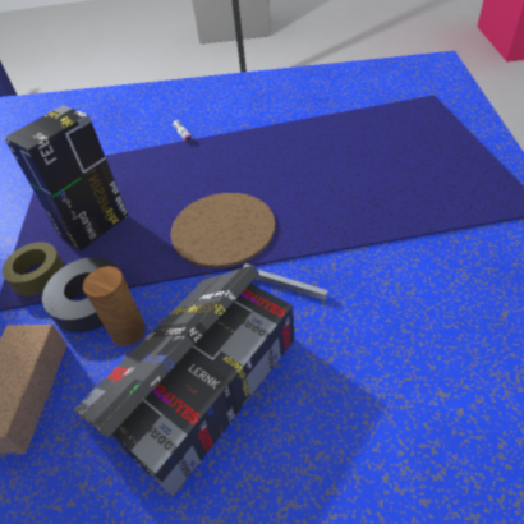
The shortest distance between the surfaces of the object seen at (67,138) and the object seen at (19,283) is 2 centimeters.
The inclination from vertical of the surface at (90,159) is 0 deg.
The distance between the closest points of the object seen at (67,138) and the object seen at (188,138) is 13 centimeters.
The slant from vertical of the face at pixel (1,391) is 90 deg.
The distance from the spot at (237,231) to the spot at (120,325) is 14 centimeters.
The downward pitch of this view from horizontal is 47 deg.
